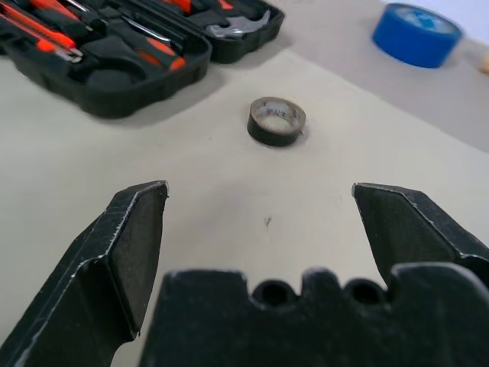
<question>What's the distance to the small dark tape roll seen at <267, 107> from the camera position? Answer in inches.</question>
<answer>10.8in</answer>
<question>To pick up the small dark tape roll seen at <267, 107>, how wide is it across? Answer in inches.</question>
<answer>1.8in</answer>
